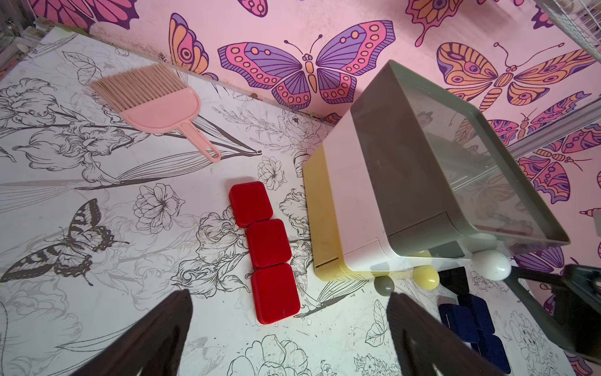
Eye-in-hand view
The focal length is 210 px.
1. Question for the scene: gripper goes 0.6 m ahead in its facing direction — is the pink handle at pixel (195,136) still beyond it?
no
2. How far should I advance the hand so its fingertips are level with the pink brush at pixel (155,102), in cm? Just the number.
28.4
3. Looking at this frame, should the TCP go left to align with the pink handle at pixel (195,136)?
yes
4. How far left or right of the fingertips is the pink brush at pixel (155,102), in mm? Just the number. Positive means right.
-210
